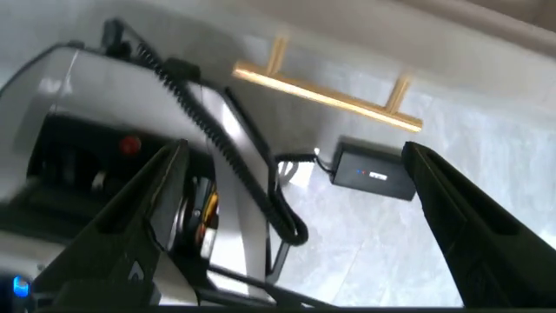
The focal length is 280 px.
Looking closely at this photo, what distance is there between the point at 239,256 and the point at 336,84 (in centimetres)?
40.9

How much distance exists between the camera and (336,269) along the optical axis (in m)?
0.832

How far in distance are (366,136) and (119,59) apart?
0.516 metres

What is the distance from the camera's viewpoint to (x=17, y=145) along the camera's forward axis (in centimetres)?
44.1

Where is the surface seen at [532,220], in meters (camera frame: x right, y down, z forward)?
(0.681, 0.172, 0.753)

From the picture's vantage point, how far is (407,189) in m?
0.684

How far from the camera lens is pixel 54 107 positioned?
41.9 cm

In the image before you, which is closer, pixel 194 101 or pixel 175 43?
pixel 194 101

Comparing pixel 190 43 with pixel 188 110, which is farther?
pixel 190 43

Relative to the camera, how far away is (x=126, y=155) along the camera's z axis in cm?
44.2

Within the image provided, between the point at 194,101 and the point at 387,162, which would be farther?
the point at 387,162

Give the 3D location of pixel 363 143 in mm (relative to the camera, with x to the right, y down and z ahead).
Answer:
(205, -28, 673)

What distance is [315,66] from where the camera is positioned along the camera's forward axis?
2.027 ft

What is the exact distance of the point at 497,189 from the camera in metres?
0.727

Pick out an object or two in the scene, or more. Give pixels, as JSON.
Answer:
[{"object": "gold bar", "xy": [329, 98]}]

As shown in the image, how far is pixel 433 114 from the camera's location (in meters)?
0.648

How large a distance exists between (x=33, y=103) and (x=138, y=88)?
16.3 cm

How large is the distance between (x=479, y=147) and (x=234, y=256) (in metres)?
0.622
